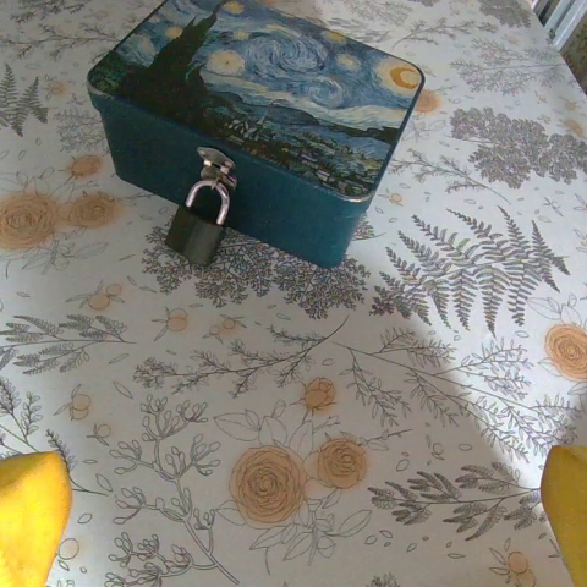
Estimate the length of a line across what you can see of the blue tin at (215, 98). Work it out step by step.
Physical size ≈ 17.3 cm
Edges: (110, 52), (383, 173)
Size in the image = √((383 − 110)² + (173 − 52)²) = 299 px
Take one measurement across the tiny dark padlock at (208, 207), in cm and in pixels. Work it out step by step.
Physical size ≈ 2.7 cm
Edges: (186, 199), (226, 214)
Size in the image = √((226 − 186)² + (214 − 199)²) = 43 px
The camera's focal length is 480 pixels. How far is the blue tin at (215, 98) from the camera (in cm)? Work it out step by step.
Distance = focal length × physical size ÷ size in the image = 480 × 17.3 ÷ 299 = 27.8 cm
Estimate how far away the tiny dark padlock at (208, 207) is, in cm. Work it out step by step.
Distance = focal length × physical size ÷ size in the image = 480 × 2.7 ÷ 43 = 30.1 cm
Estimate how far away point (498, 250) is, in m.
0.345
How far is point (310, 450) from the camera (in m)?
0.259
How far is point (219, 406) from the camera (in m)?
0.263
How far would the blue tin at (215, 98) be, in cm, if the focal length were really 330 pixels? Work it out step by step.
Distance = focal length × physical size ÷ size in the image = 330 × 17.3 ÷ 299 = 19.1 cm
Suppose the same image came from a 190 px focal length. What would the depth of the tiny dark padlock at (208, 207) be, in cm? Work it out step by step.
Distance = focal length × physical size ÷ size in the image = 190 × 2.7 ÷ 43 = 11.9 cm
